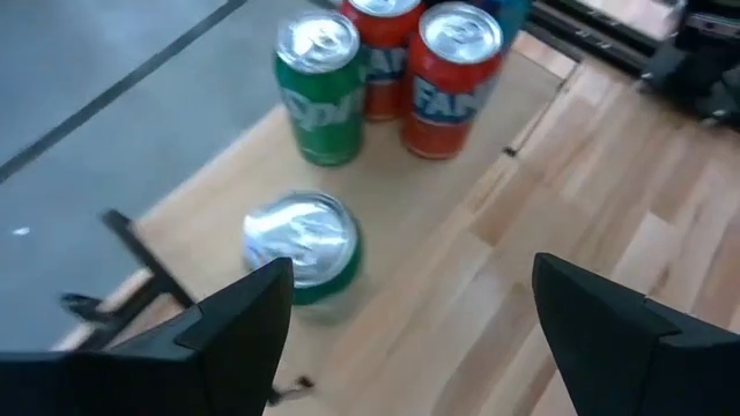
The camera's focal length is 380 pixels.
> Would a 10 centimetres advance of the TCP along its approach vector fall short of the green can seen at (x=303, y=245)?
No.
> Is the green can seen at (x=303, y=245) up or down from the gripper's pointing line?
Down.
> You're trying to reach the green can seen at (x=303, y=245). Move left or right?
Left.
